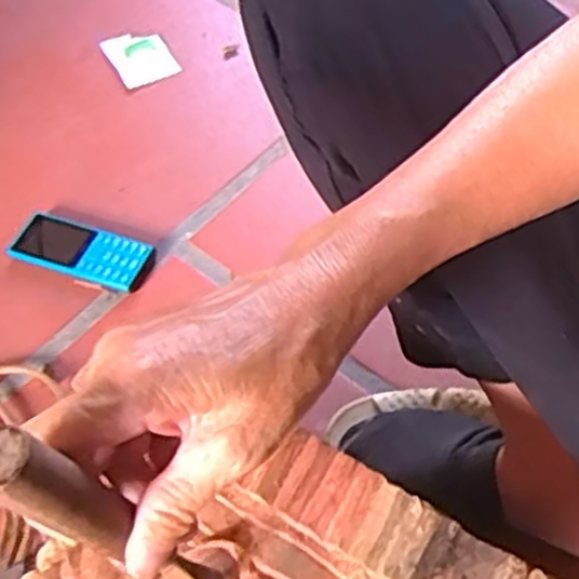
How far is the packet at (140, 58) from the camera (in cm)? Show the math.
Edge pixels: (99, 43), (182, 71)
Actual size across the view ≈ 9.5 cm
Apparent size = √((182 - 99)² + (71 - 43)²) = 88 px
Focal length ≈ 820 px
Depth = focal length × actual size / apparent size = 820 × 9.5 / 88 = 88.5 cm
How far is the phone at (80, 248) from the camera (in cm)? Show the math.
Edge pixels: (20, 231), (146, 272)
Actual size across the view ≈ 11.9 cm
Apparent size = √((146 - 20)² + (272 - 231)²) = 133 px
Depth = focal length × actual size / apparent size = 820 × 11.9 / 133 = 73.4 cm
